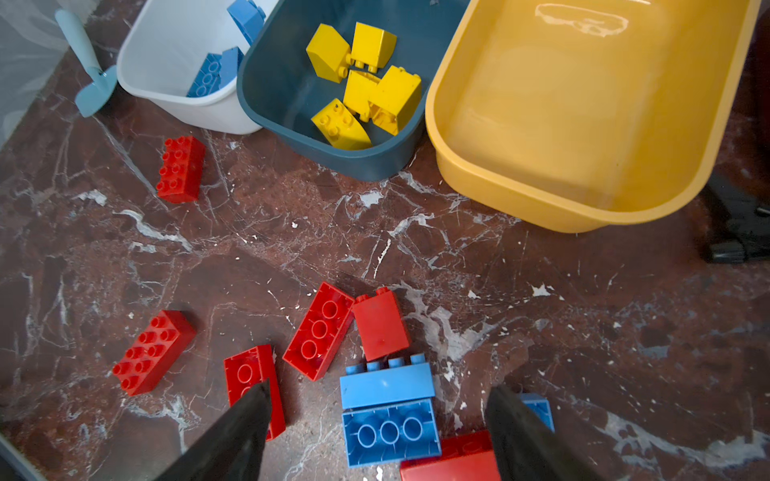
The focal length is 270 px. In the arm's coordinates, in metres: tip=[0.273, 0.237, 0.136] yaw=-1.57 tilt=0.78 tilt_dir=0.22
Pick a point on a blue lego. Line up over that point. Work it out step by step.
Blue lego: at (391, 433)
Where the gripper would land: (402, 364)
Gap right in the picture: about -0.010 m
Gap up in the picture: about -0.043 m
Picture right, in the arm's axes = (cos(yaw), sin(yaw)) = (cos(-1.57), sin(-1.57)) = (0.001, -1.000)
Picture up, in the arm's axes = (-sin(yaw), cos(yaw)) = (1.000, 0.001)
Move = gap right * picture right + gap up * picture up = -0.010 * (0.001, -1.000) + (-0.043) * (1.000, 0.001) = (-0.043, 0.010) m
New position = tip + move = (0.273, 0.237) + (-0.043, 0.010) = (0.230, 0.247) m
Distance to move = sqrt((-0.043)^2 + 0.010^2) = 0.044 m
Lined up already (within 0.02 m)? 0.044 >= 0.02, so no
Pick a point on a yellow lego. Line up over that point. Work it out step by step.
Yellow lego: at (373, 41)
Where the gripper would land: (402, 364)
Gap right in the picture: about -0.017 m
Gap up in the picture: about 0.269 m
Picture right, in the arm's axes = (cos(yaw), sin(yaw)) = (cos(-1.57), sin(-1.57)) = (0.001, -1.000)
Picture up, in the arm's axes = (-sin(yaw), cos(yaw)) = (1.000, 0.001)
Move = gap right * picture right + gap up * picture up = -0.017 * (0.001, -1.000) + 0.269 * (1.000, 0.001) = (0.269, 0.017) m
New position = tip + move = (0.273, 0.237) + (0.269, 0.017) = (0.542, 0.254) m
Distance to move = sqrt(0.269^2 + 0.017^2) = 0.270 m
Lined up already (within 0.02 m)? 0.270 >= 0.02, so no
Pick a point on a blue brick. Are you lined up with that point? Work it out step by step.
Blue brick: at (538, 401)
Where the gripper would land: (402, 364)
Gap right in the picture: about 0.085 m
Gap up in the picture: about -0.020 m
Picture right, in the arm's axes = (cos(yaw), sin(yaw)) = (cos(-1.57), sin(-1.57)) = (0.001, -1.000)
Picture up, in the arm's axes = (-sin(yaw), cos(yaw)) = (1.000, 0.001)
Move = gap right * picture right + gap up * picture up = 0.085 * (0.001, -1.000) + (-0.020) * (1.000, 0.001) = (-0.020, -0.085) m
New position = tip + move = (0.273, 0.237) + (-0.020, -0.085) = (0.253, 0.152) m
Distance to move = sqrt((-0.020)^2 + (-0.085)^2) = 0.087 m
Lined up (within 0.02 m)? 0.087 >= 0.02, so no
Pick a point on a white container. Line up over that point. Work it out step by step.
White container: at (180, 29)
Where the gripper would land: (402, 364)
Gap right in the picture: about -0.243 m
Gap up in the picture: about 0.335 m
Picture right, in the arm's axes = (cos(yaw), sin(yaw)) = (cos(-1.57), sin(-1.57)) = (0.001, -1.000)
Picture up, in the arm's axes = (-sin(yaw), cos(yaw)) = (1.000, 0.001)
Move = gap right * picture right + gap up * picture up = -0.243 * (0.001, -1.000) + 0.335 * (1.000, 0.001) = (0.335, 0.243) m
New position = tip + move = (0.273, 0.237) + (0.335, 0.243) = (0.608, 0.480) m
Distance to move = sqrt(0.335^2 + 0.243^2) = 0.414 m
Lined up already (within 0.02 m)? 0.414 >= 0.02, so no
